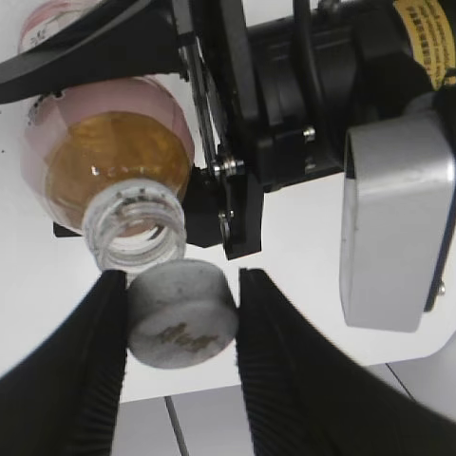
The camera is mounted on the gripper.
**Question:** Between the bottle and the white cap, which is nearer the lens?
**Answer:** white cap

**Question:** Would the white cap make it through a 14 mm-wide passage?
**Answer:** no

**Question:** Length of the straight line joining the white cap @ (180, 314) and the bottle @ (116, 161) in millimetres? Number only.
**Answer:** 52

